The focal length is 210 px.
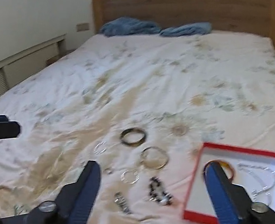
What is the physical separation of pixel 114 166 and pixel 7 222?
460 mm

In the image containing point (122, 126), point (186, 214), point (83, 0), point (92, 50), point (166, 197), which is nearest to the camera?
point (186, 214)

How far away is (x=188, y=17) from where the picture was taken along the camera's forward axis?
5.828 feet

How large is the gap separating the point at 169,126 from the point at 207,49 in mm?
937

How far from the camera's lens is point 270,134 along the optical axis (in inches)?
20.60

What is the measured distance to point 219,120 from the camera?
63.2 centimetres

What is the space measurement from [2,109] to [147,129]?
74.1 centimetres

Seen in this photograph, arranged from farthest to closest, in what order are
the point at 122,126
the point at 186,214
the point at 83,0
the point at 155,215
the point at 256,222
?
1. the point at 83,0
2. the point at 122,126
3. the point at 155,215
4. the point at 186,214
5. the point at 256,222

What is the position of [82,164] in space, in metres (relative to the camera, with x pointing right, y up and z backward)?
(-0.149, -0.138, -0.543)

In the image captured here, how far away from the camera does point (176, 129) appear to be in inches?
24.48

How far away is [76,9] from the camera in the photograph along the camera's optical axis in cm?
213.6

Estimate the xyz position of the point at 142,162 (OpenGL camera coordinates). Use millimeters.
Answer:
(10, -127, -524)

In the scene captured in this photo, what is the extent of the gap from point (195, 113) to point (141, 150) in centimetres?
23.4

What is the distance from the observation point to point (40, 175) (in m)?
0.498

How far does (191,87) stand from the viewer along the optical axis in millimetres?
868

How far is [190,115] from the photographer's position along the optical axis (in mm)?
678

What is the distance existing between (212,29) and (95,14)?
47.16 inches

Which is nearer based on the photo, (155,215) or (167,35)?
(155,215)

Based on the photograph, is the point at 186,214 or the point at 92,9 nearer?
the point at 186,214

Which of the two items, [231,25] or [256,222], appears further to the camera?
[231,25]

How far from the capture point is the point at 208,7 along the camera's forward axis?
1.678 meters

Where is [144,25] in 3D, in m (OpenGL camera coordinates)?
(0.051, 0.730, -1.697)

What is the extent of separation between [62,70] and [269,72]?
125.1 centimetres
